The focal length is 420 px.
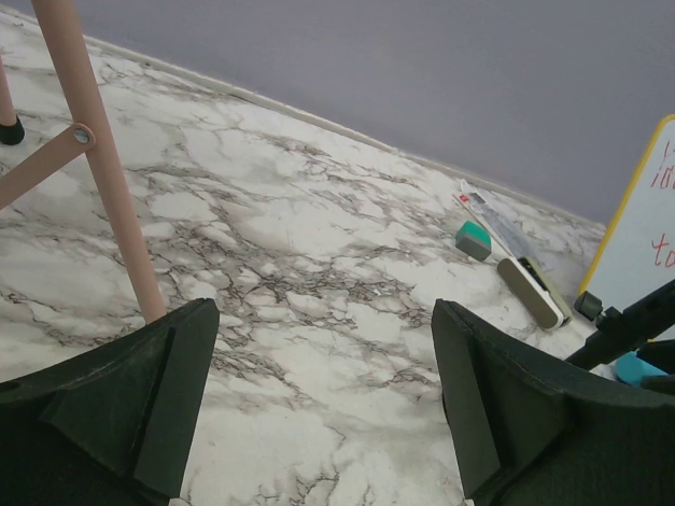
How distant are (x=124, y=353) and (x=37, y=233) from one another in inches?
10.95

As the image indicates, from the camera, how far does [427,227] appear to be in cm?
55.7

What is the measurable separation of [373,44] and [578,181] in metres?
0.497

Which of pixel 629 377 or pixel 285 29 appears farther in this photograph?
pixel 285 29

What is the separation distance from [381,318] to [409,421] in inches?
3.94

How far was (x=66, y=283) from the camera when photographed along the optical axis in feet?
0.952

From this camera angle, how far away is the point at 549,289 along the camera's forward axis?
1.727 ft

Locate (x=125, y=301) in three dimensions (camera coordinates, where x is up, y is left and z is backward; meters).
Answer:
(-0.035, 0.151, -0.300)

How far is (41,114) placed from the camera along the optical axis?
39.3 centimetres

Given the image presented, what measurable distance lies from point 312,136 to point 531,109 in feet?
1.230

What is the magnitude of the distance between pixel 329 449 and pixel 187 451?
188mm

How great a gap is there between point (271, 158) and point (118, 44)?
26.6 centimetres

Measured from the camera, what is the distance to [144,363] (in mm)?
95

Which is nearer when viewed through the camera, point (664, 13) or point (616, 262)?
point (616, 262)

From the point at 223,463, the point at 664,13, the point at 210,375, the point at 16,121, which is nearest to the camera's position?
the point at 223,463

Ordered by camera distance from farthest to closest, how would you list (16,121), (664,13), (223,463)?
1. (664,13)
2. (16,121)
3. (223,463)

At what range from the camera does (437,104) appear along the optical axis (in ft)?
2.192

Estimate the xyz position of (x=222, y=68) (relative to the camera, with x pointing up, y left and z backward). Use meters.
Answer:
(0.259, 0.161, -0.593)

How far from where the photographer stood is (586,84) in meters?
0.670

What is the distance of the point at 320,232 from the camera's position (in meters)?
0.453

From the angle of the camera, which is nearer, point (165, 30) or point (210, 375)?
point (210, 375)

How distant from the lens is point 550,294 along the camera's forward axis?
0.519m

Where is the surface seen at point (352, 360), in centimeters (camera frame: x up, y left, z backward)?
(-8.9, -1.3, -35.2)
